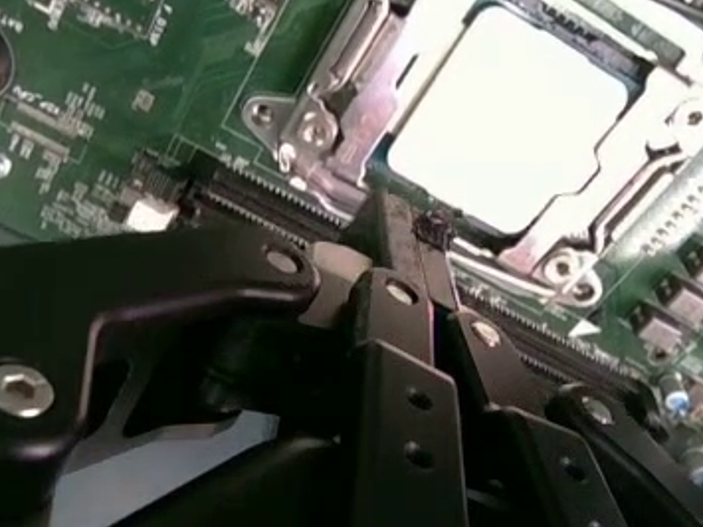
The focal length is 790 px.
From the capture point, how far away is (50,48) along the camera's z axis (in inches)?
7.01

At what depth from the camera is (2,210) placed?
0.201 meters

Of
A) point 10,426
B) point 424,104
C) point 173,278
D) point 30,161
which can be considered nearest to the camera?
point 10,426

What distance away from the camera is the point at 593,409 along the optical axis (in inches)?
4.63

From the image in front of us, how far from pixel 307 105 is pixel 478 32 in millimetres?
40

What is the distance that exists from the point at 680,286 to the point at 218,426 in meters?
0.137

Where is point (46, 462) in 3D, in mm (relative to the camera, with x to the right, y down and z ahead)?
(-26, 17, 67)

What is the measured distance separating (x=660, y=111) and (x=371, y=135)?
0.064m

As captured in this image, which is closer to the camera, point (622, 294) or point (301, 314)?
point (301, 314)

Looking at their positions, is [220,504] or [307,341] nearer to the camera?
[220,504]

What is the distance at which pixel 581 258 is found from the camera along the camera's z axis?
19.5 cm

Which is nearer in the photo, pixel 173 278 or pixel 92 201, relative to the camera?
pixel 173 278

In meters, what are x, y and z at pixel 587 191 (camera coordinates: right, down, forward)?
(0.055, -0.017, 0.184)

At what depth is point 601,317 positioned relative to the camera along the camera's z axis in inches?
8.29

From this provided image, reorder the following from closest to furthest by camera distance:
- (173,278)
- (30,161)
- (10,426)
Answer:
(10,426) → (173,278) → (30,161)

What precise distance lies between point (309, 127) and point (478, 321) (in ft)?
0.227

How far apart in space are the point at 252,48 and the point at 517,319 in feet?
0.323

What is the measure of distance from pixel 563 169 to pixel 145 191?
96 millimetres

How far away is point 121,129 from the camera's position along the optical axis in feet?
0.616

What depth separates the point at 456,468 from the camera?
0.083 meters

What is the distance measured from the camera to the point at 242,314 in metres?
0.102

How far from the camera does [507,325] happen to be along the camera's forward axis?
208 millimetres

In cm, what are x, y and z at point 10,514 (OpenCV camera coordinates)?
(-3.1, 2.2, 6.9)
